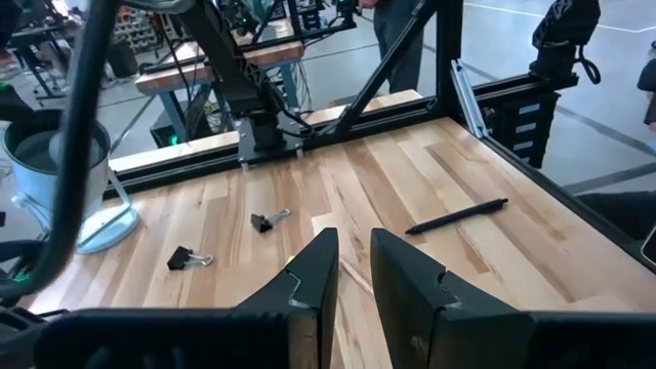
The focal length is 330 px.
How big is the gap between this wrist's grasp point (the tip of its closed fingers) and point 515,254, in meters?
0.332

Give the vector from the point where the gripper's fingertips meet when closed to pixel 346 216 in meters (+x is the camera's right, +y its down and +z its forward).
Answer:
(0.014, 0.023, 0.365)

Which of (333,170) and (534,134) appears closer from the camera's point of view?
(333,170)

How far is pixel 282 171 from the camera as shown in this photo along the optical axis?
60.6 cm

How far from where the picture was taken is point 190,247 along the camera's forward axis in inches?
18.74

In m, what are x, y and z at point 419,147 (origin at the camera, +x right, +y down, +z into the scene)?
(0.160, -0.071, 0.594)

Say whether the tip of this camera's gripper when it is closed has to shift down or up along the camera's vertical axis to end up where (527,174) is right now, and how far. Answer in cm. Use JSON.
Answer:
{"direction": "up", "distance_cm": 3.7}

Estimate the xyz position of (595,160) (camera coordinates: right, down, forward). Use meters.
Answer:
(1.496, -0.150, 1.853)

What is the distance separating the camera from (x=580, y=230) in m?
0.381

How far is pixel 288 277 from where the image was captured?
71mm

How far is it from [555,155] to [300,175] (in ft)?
6.414

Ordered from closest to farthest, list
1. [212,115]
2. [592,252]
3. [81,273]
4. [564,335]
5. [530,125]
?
1. [564,335]
2. [592,252]
3. [81,273]
4. [530,125]
5. [212,115]

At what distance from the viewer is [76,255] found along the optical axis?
504mm

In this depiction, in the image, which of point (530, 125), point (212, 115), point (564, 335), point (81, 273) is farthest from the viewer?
point (212, 115)

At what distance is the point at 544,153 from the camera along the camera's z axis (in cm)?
74.3

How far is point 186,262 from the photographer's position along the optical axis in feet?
1.478

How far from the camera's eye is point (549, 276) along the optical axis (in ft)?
1.118

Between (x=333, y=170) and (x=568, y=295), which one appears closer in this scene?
(x=568, y=295)

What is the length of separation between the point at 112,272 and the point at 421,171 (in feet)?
1.574

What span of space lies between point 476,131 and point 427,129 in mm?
89

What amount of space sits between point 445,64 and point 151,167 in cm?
60.9

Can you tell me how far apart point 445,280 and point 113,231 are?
0.587 meters

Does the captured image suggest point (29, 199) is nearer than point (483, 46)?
Yes

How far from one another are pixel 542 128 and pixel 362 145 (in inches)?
15.96

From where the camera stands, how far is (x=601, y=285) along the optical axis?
0.323 metres

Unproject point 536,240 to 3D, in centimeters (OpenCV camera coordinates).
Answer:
(23.9, 6.2, 38.0)

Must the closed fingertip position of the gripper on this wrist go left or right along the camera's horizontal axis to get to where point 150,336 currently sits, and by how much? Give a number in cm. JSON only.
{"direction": "left", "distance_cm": 2.9}
